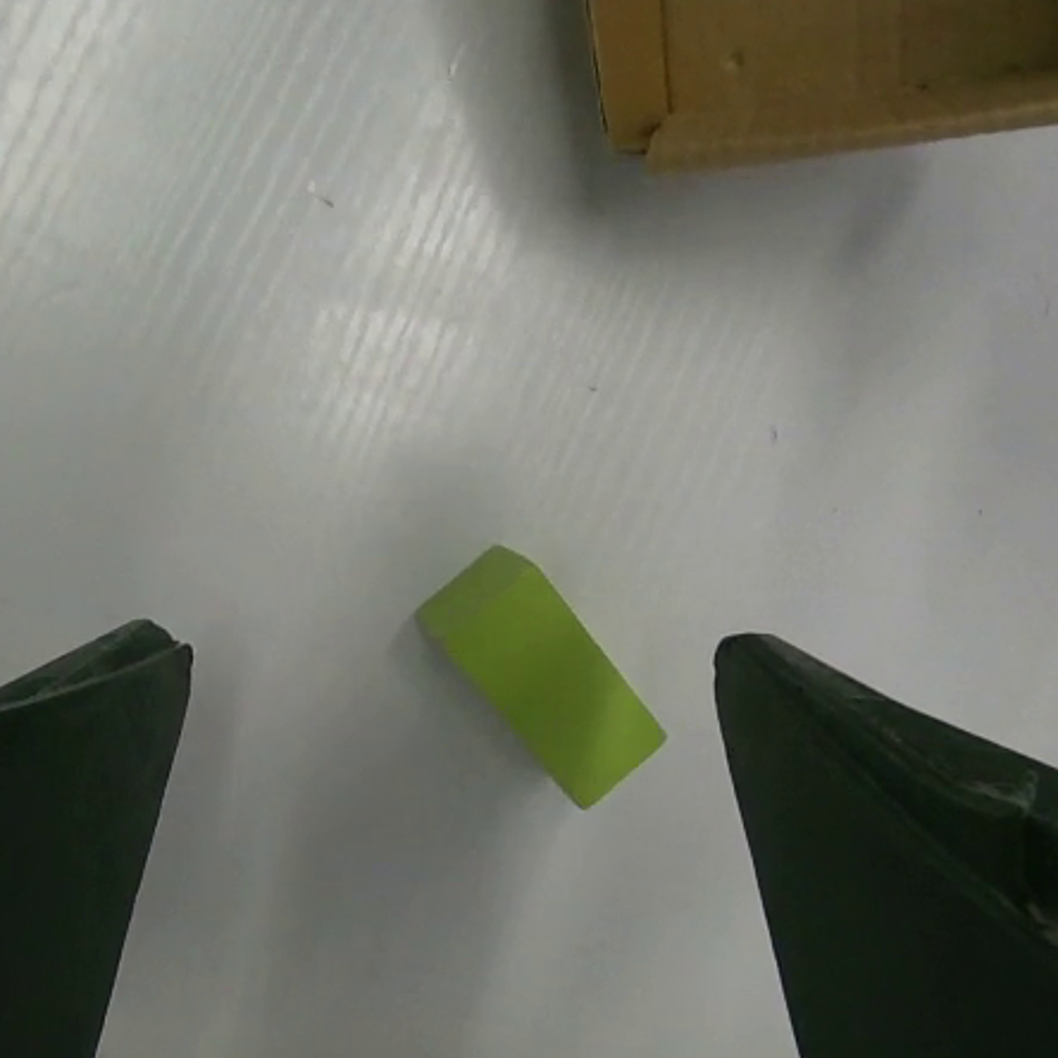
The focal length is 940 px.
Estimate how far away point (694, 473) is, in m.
0.218
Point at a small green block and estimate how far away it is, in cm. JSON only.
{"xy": [546, 677], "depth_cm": 19.3}
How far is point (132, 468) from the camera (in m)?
0.191
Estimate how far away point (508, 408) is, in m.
0.206
